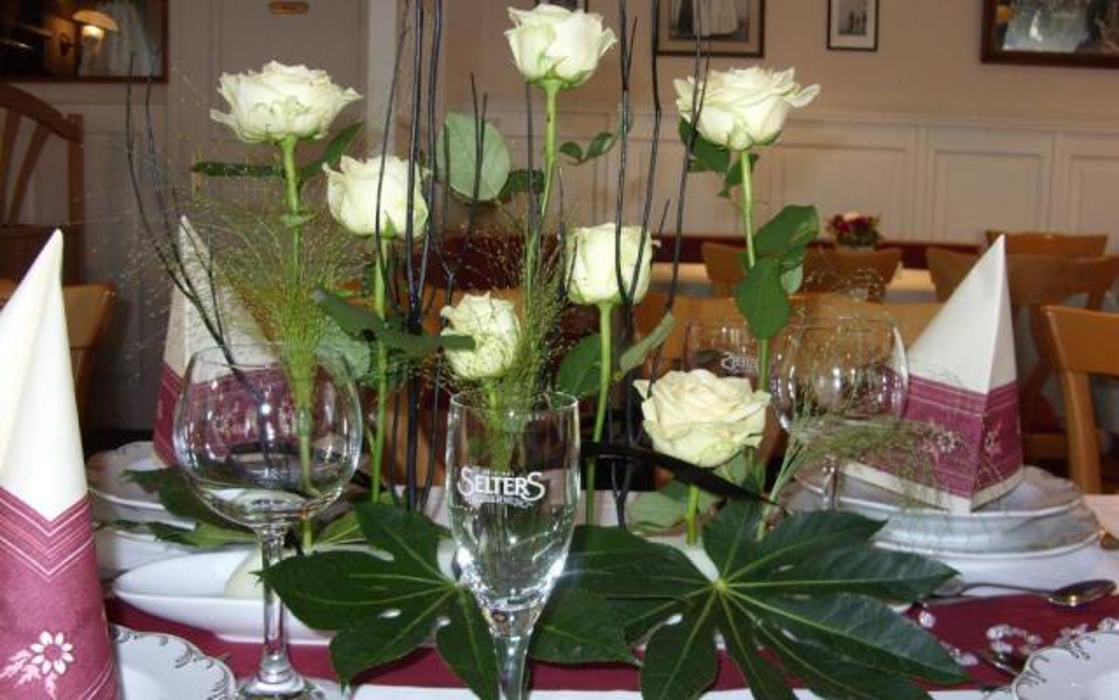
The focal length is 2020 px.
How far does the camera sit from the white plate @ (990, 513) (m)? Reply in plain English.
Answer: Estimated at 1.77 m.
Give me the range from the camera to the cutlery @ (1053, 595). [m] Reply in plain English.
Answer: Depth: 1.66 m.
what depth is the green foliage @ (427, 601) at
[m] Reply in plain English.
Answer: It's about 1.39 m away.
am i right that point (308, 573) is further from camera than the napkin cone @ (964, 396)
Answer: nope
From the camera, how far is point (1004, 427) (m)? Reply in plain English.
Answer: It's 1.82 m away.
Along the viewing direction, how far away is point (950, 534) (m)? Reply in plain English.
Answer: About 1.75 m.
